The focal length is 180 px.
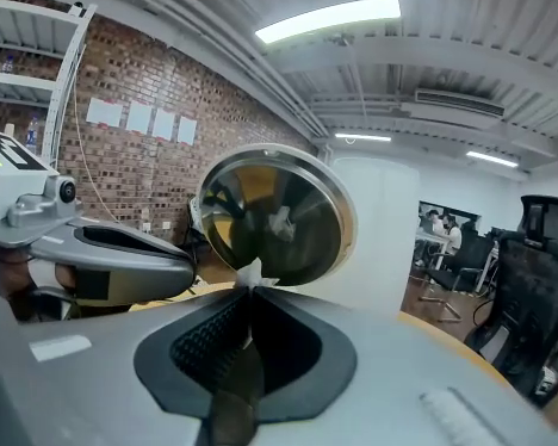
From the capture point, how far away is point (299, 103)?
2.701m

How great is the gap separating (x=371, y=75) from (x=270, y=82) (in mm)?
1577

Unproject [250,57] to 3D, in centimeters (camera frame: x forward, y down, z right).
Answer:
(174.3, -212.3, -30.1)

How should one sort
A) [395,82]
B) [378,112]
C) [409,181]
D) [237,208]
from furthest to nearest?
1. [378,112]
2. [395,82]
3. [409,181]
4. [237,208]

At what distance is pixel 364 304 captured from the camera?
18.8 centimetres

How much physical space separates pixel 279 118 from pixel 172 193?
2499 mm

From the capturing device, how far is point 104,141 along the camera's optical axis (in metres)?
1.035

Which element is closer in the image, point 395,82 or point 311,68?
point 311,68

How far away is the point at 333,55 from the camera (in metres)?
1.587

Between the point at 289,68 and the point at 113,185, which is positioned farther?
the point at 289,68

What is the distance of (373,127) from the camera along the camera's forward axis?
399.0 cm

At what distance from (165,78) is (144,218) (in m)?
1.530

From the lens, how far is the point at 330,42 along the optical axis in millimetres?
1514

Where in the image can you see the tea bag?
(250, 273)

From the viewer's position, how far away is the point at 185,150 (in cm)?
179.1

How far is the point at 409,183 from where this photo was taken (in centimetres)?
18.1

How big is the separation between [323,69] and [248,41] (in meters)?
1.227

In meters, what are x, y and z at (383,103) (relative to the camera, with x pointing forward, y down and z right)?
(2.411, -1.887, 1.783)
